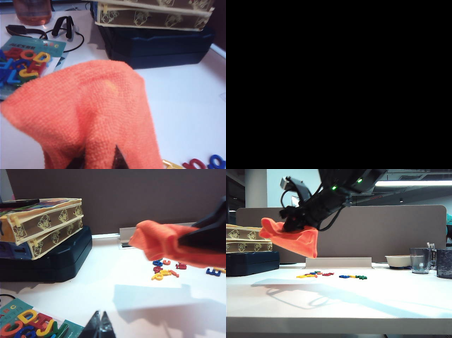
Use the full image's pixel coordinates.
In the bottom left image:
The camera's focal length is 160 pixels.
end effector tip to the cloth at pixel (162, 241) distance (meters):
0.162
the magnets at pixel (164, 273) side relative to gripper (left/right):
right
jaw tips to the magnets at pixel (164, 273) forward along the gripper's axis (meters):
0.296
